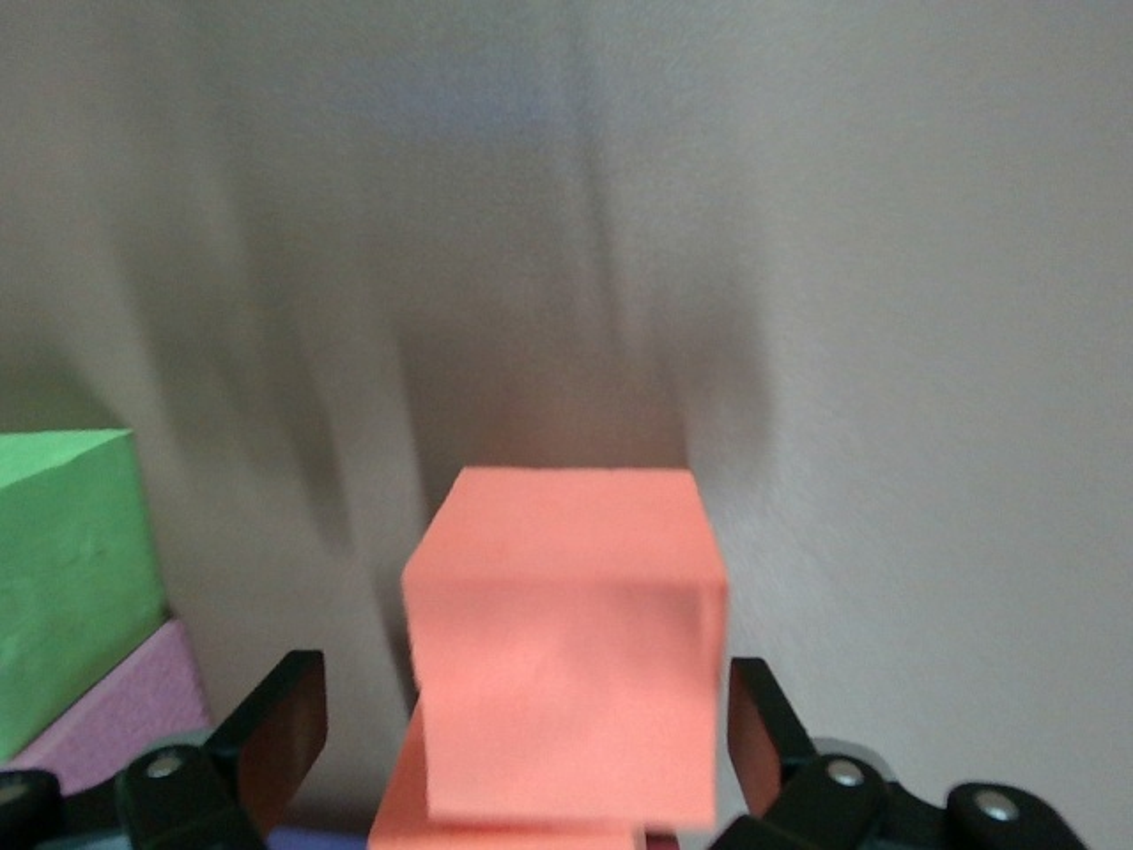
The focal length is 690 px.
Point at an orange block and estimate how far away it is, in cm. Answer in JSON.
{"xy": [570, 664], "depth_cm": 12.5}
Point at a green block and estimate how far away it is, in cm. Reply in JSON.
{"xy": [62, 567], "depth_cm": 16.4}
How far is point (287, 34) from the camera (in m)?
0.15
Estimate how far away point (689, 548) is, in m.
0.13
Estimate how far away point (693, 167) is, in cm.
16.0
